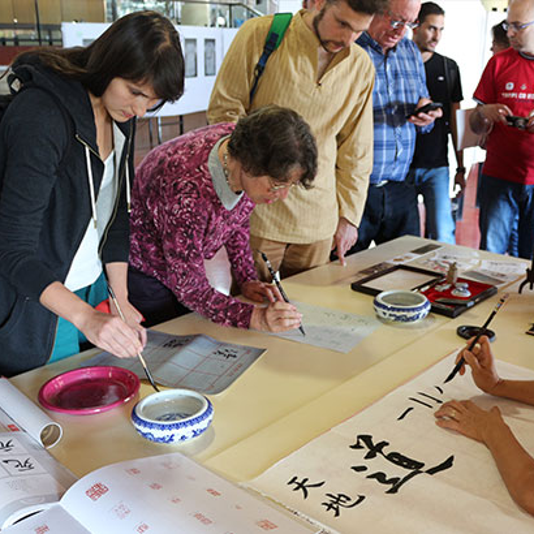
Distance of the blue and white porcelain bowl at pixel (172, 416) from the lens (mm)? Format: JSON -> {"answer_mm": 1859}
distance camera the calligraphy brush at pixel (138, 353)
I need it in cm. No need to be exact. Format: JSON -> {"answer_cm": 193}
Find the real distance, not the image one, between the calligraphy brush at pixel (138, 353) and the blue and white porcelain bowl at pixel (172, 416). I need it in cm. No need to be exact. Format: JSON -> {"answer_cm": 15}
